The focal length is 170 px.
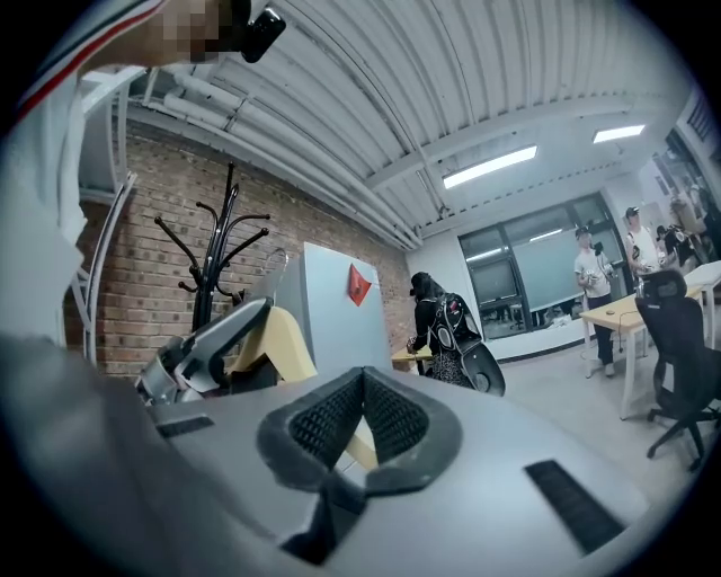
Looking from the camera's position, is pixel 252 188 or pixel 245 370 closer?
pixel 245 370

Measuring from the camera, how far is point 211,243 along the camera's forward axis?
425mm

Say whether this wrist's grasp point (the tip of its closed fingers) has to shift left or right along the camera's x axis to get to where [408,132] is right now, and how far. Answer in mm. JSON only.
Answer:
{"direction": "right", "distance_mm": 485}

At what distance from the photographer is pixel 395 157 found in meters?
1.687

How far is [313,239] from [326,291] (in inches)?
41.54

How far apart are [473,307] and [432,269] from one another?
1.086 m

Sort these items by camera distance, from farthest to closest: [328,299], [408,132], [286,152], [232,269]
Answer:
[408,132] → [286,152] → [232,269] → [328,299]

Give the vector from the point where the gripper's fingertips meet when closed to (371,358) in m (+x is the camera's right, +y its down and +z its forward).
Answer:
(0.053, 0.282, 0.625)

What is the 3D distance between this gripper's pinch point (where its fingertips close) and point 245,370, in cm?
14.6

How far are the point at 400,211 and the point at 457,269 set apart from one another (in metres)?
1.576

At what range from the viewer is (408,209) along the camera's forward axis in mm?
2652

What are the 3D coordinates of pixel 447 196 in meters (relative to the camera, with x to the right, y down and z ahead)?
(1.377, -1.402, 2.359)

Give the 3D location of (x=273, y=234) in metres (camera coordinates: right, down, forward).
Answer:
(-0.666, -0.379, 1.182)

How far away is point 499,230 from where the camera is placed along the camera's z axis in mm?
2806

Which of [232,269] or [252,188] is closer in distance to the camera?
[232,269]

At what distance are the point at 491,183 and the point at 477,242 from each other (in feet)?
4.032

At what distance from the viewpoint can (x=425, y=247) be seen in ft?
11.081

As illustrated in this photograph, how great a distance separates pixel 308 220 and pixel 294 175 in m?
0.427

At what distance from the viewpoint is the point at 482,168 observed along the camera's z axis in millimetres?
1411

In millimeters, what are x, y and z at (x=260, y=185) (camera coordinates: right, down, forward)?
(-821, -815, 1161)

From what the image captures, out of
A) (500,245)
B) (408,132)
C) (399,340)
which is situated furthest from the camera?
(500,245)

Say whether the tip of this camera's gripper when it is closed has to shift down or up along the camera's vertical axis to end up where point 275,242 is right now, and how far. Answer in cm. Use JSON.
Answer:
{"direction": "up", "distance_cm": 37.0}

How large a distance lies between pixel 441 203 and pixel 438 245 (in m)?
0.923

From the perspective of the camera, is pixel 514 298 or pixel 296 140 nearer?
pixel 296 140

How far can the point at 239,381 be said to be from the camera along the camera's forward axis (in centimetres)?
15.0

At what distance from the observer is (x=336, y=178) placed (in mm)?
1559

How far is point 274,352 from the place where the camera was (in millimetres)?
149
